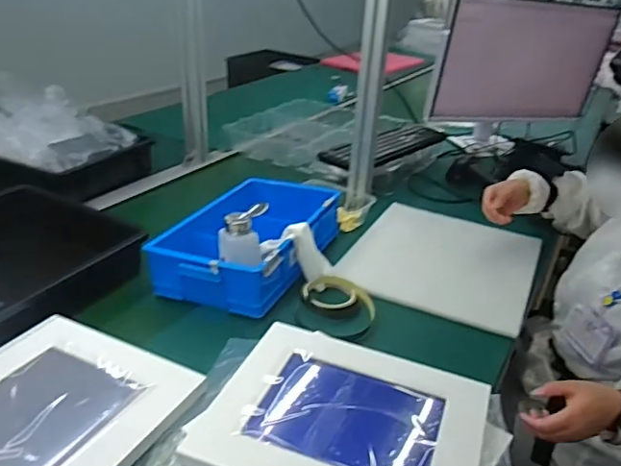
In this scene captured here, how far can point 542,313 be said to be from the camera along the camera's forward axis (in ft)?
3.374

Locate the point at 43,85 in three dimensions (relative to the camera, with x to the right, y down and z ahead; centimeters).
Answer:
(-62.6, -33.9, 136.6)

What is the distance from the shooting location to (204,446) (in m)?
0.544

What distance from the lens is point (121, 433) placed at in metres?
0.574

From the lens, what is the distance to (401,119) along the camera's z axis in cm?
158.3

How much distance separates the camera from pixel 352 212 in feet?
3.598

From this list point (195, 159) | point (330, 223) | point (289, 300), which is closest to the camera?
point (289, 300)

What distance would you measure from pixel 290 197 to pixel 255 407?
1.717 ft

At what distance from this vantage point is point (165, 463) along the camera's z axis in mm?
556

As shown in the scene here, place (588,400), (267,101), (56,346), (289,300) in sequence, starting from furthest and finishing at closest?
(267,101) > (289,300) > (56,346) > (588,400)

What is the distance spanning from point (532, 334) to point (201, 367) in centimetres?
65.8

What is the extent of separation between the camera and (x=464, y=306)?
84.7 cm

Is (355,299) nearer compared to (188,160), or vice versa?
(355,299)

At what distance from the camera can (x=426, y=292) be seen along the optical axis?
0.898 m

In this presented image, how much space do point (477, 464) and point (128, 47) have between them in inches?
50.95

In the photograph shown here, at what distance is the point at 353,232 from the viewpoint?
1.072 m

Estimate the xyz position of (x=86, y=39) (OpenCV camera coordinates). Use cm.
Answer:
(-53.0, -44.9, 138.8)

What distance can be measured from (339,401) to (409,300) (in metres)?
0.337

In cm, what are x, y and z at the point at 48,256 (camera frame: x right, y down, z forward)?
(-47.5, 4.7, 101.0)

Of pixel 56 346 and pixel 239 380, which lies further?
pixel 56 346

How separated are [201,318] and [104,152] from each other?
1.756 feet

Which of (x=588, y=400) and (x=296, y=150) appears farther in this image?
(x=296, y=150)

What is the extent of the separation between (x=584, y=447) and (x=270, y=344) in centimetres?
55.8
